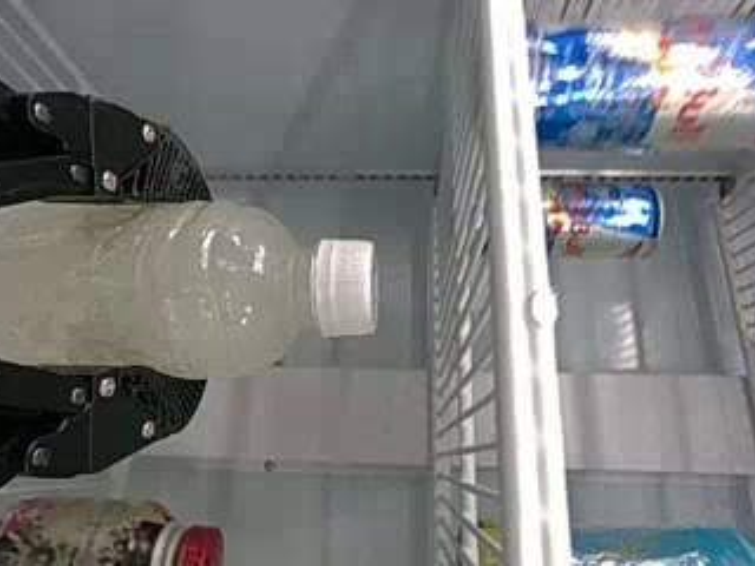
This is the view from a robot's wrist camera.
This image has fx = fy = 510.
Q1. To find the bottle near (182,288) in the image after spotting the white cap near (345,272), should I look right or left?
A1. left

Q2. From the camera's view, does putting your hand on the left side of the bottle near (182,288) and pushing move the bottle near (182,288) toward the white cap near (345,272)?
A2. yes

